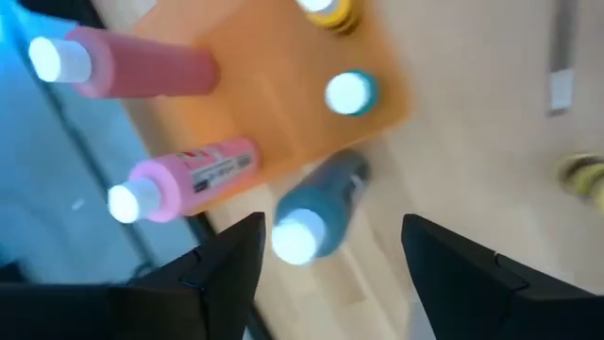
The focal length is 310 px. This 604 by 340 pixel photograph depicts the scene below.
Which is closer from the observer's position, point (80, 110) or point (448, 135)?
point (448, 135)

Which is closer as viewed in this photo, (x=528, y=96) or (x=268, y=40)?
(x=528, y=96)

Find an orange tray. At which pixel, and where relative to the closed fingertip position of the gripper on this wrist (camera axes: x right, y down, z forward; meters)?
(284, 105), offset (-0.032, -0.091, 0.214)

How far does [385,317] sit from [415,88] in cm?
25.4

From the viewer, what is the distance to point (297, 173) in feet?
1.111

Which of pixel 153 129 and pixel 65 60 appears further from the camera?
pixel 153 129

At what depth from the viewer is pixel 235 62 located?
12.93 inches

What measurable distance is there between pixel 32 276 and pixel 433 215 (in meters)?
2.720

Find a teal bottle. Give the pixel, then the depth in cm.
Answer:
(316,212), 18.2 cm

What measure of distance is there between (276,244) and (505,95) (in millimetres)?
233

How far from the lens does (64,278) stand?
6.389ft

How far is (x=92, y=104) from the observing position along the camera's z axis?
5.005ft

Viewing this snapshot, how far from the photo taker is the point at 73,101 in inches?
61.44

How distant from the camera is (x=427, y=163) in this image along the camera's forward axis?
0.294 m

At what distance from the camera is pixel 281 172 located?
345 millimetres

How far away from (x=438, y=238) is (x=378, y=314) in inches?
12.16

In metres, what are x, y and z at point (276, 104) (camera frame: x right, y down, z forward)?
(-0.030, -0.073, 0.326)

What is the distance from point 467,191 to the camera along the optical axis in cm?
28.8

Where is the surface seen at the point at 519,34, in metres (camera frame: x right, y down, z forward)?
(0.175, -0.113, 0.246)
